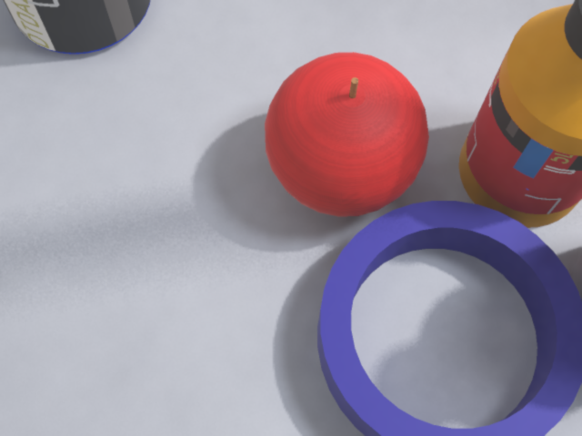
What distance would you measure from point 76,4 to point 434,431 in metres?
0.22

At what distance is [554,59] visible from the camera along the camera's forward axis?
0.25m

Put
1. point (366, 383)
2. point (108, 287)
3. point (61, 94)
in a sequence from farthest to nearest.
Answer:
point (61, 94), point (108, 287), point (366, 383)

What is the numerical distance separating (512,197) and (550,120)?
0.06 metres

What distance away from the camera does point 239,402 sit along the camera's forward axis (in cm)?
29.9

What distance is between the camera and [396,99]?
0.937 feet

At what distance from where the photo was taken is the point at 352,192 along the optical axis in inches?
11.31

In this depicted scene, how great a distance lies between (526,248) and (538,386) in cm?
5.2

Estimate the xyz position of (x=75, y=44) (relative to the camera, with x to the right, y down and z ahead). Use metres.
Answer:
(-0.095, -0.077, 0.346)

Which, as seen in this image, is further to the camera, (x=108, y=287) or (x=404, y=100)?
(x=108, y=287)

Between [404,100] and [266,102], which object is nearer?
[404,100]

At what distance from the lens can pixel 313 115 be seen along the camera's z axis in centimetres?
28.2

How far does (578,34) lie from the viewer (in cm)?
23.7

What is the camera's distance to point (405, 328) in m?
0.31

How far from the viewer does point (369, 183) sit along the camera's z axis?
0.29 m

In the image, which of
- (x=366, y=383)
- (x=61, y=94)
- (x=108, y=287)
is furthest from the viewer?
(x=61, y=94)

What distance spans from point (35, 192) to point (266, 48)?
4.80 inches

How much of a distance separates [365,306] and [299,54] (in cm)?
12.3

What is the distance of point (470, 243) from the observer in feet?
1.03

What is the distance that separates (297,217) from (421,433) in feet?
0.34

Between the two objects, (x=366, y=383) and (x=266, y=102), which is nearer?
(x=366, y=383)

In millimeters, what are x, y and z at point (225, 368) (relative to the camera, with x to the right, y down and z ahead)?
(-25, 59, 304)

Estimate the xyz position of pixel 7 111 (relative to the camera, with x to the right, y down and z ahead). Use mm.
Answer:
(-126, -47, 346)
